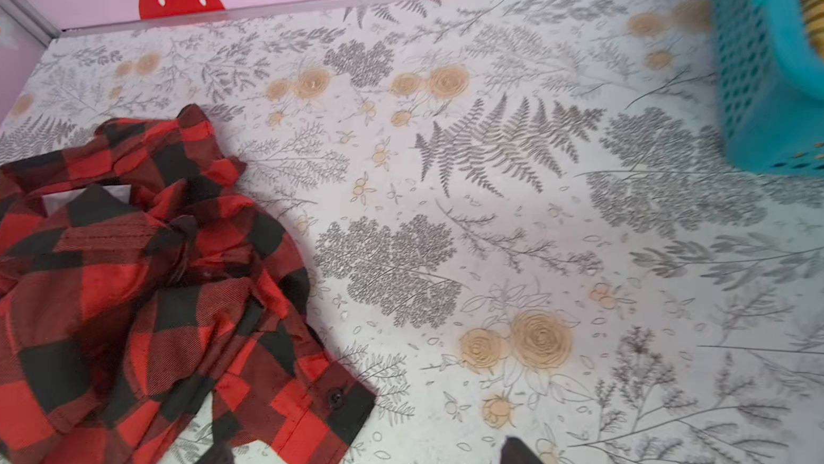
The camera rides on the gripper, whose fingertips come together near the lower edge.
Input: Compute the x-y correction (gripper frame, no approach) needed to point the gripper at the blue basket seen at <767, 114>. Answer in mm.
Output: right by 242 millimetres, up by 63 millimetres
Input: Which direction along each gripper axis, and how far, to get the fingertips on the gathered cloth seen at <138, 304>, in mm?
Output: left by 166 millimetres, down by 60 millimetres, forward by 161 millimetres
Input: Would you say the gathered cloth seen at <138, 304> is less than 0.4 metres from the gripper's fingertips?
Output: yes
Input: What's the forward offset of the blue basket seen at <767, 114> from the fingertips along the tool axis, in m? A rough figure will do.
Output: 0.16 metres
